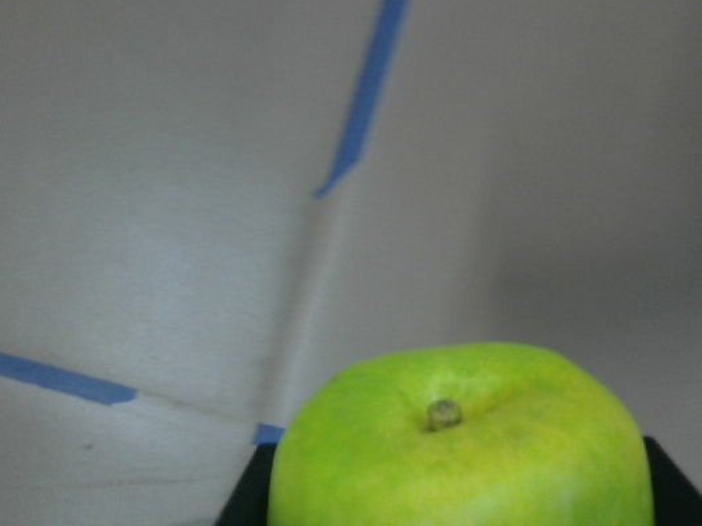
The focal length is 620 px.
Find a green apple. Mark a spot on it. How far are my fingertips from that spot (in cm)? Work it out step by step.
Where the fingertips would meet: pixel (451, 462), depth ≈ 16.0 cm
Green apple: pixel (478, 450), depth ≈ 12.4 cm
Forward = object depth - fingertip depth = 12.4 - 16.0 = -3.6 cm
Right of the fingertips ≈ 0.2 cm
Down from the fingertips ≈ -1.6 cm
Total distance = √(forward² + right² + down²) = √((-3.6)² + 0.2² + (-1.6)²) = 3.9 cm
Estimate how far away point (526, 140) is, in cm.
23.7
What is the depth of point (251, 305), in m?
0.246
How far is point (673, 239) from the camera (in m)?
0.239
